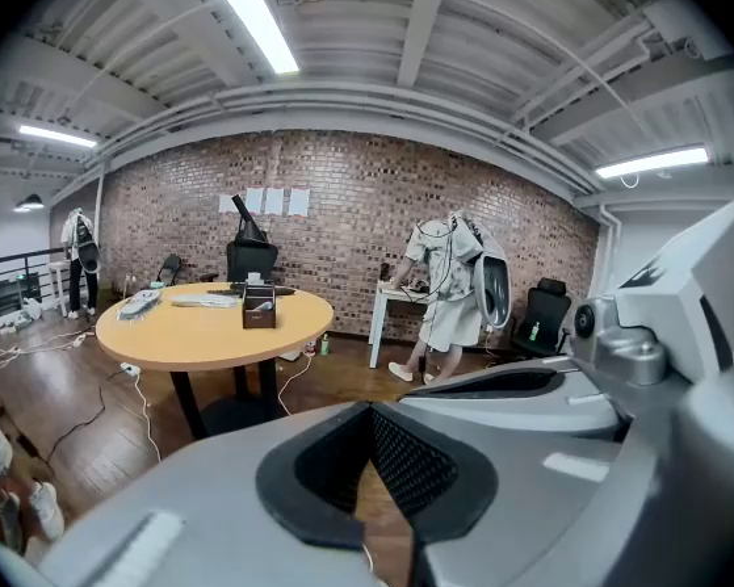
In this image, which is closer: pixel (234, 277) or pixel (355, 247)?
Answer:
Pixel (234, 277).
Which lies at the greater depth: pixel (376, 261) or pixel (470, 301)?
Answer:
Pixel (376, 261) is more distant.
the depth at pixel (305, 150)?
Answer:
The camera is 6.3 ft from pixel (305, 150).
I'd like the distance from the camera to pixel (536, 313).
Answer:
Looks like 6.3 ft.
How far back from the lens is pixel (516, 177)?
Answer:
It's roughly 6.6 ft from the lens.
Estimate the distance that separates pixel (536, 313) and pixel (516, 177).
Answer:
Around 5.7 ft.
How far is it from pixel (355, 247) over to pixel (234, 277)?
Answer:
Straight line: 4.2 ft.
